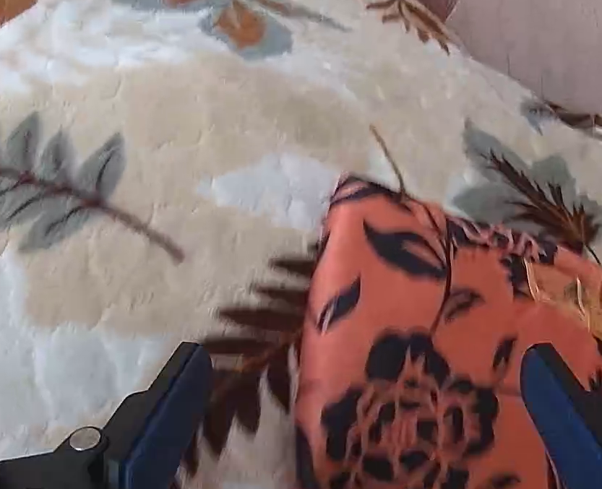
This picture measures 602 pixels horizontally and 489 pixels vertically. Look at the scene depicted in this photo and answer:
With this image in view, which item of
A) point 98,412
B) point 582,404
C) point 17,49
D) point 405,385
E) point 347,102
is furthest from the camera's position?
point 347,102

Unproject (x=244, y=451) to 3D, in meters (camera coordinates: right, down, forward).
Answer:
(-0.020, 0.069, 0.137)

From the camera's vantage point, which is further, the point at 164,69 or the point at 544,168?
the point at 544,168

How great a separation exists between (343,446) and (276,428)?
2.6cm

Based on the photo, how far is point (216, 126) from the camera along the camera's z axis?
18.6cm

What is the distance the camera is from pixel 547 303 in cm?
20.3

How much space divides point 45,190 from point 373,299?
13.1 centimetres

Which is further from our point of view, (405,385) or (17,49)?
(17,49)

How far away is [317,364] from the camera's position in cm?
14.6

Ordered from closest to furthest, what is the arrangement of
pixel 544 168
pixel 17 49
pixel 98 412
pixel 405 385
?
pixel 98 412 → pixel 405 385 → pixel 17 49 → pixel 544 168

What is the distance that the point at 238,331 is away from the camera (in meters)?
0.155

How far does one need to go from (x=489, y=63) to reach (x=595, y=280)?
24.9 cm

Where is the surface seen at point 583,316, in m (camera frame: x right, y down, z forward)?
(0.159, 0.043, 0.213)

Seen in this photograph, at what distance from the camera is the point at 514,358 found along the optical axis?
0.170 metres

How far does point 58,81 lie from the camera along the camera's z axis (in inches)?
6.66

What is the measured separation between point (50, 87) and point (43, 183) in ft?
0.165

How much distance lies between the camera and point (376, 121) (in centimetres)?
23.6

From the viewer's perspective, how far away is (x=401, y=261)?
0.567ft

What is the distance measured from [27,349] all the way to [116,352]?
0.031 meters

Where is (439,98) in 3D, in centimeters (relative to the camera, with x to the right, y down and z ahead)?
(9.2, -9.9, 27.9)

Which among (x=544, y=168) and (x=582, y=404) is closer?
(x=582, y=404)

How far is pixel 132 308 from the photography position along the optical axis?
14.3 centimetres
